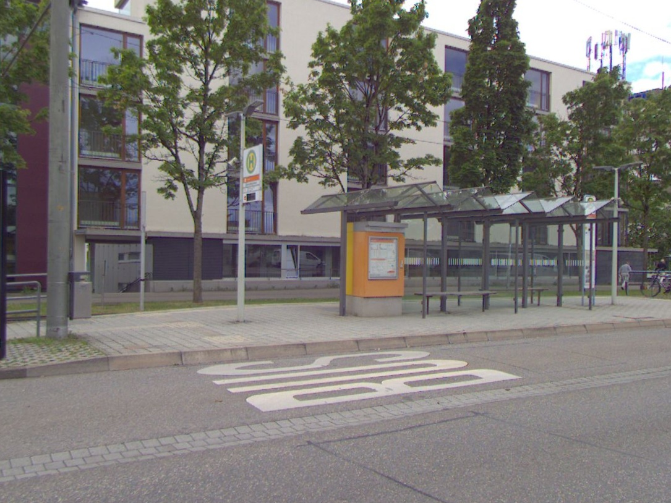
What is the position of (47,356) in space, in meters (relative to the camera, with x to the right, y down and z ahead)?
(-3.67, 1.28, 7.54)

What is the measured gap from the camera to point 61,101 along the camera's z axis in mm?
9218

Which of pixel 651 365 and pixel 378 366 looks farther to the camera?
pixel 651 365

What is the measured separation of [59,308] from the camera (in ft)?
30.1

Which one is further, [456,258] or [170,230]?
[170,230]

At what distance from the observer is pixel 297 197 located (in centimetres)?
2913

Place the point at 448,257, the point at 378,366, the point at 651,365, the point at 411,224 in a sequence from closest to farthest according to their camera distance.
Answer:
the point at 378,366
the point at 651,365
the point at 448,257
the point at 411,224

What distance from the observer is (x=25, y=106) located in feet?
59.3

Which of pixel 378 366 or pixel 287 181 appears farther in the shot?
pixel 287 181

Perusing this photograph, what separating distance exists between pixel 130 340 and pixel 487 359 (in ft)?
17.3

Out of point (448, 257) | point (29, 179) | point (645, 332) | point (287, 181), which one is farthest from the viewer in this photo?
point (287, 181)

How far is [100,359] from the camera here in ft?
25.2

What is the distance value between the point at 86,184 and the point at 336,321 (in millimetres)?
18570

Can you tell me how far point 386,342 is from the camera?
10296 millimetres

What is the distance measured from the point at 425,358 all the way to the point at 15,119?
13520 mm

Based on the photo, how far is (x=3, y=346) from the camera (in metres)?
8.18

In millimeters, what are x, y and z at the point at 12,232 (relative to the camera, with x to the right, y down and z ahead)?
(-11992, -698, 21968)

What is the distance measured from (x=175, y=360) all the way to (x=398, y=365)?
304 cm

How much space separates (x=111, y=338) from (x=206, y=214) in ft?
58.7

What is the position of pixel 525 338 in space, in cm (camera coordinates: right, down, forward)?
(347, 155, 1139)

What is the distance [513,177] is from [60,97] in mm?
25366

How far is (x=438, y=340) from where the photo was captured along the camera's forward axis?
10851 millimetres

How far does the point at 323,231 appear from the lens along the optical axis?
2999 cm
